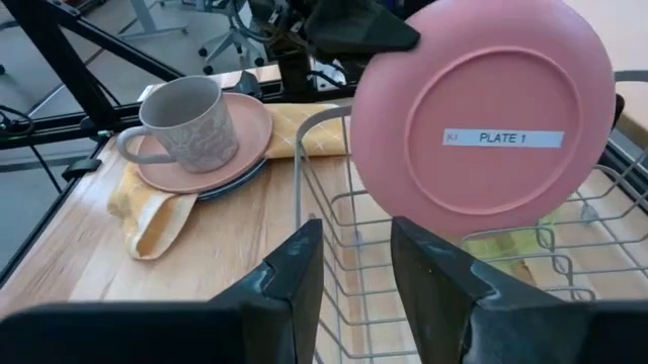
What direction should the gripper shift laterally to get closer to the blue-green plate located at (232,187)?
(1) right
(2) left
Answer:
2
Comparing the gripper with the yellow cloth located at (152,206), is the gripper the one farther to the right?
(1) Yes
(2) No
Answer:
1
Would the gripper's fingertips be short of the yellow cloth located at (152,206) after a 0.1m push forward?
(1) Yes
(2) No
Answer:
1
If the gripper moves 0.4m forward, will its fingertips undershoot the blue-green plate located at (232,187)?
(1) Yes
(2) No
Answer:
2
